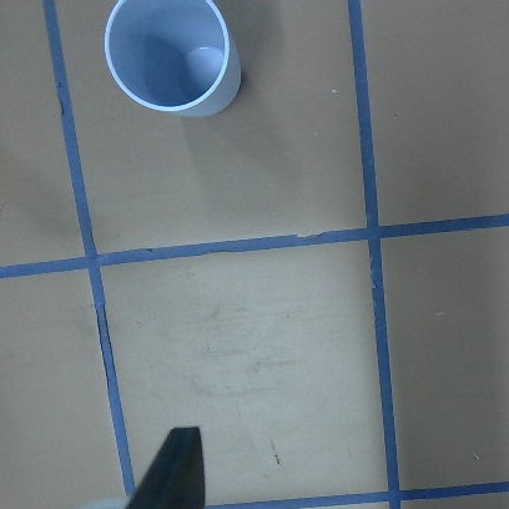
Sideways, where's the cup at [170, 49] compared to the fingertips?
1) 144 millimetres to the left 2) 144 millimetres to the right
1
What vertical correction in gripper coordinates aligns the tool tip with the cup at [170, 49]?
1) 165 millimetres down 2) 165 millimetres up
2
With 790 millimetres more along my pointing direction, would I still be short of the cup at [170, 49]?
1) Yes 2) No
2
